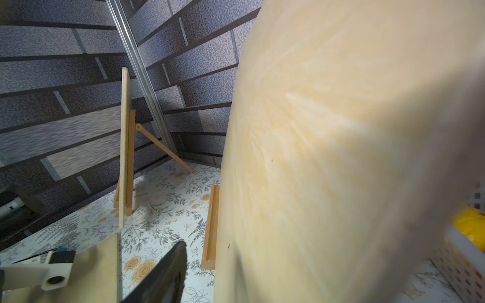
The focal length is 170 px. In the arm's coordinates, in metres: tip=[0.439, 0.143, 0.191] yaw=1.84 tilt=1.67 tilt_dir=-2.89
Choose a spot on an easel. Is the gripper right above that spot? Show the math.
Easel: at (123, 191)
Where the gripper would land: below the picture
Gap right in the picture ≈ -0.309 m
Gap up in the picture ≈ 0.268 m
Picture right, in the arm's axes = (cos(yaw), sin(yaw)) = (cos(1.84), sin(1.84)) = (-0.266, 0.964)
Picture up, in the arm's axes = (-sin(yaw), cos(yaw)) = (-0.964, -0.266)
Move = gap right × picture right + gap up × picture up = -0.309 × (-0.266, 0.964) + 0.268 × (-0.964, -0.266) = (-0.176, -0.369) m
Target = tip + move = (0.439, 0.143) + (-0.176, -0.369) = (0.263, -0.226) m
Distance to move = √((-0.176)² + (-0.369)²) = 0.409 m
Lined up (within 0.02 m)? 0.409 ≥ 0.02, so no
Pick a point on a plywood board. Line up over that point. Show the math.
Plywood board: at (91, 286)
Where the gripper would land: below the picture
Gap right in the picture ≈ -0.322 m
Gap up in the picture ≈ 0.133 m
Picture right, in the arm's axes = (cos(yaw), sin(yaw)) = (cos(1.84), sin(1.84)) = (-0.266, 0.964)
Picture up, in the arm's axes = (-sin(yaw), cos(yaw)) = (-0.964, -0.266)
Move = gap right × picture right + gap up × picture up = -0.322 × (-0.266, 0.964) + 0.133 × (-0.964, -0.266) = (-0.043, -0.346) m
Target = tip + move = (0.439, 0.143) + (-0.043, -0.346) = (0.396, -0.203) m
Distance to move = √((-0.043)² + (-0.346)²) = 0.349 m
Lined up to begin with (within 0.02 m)? 0.349 ≥ 0.02, so no
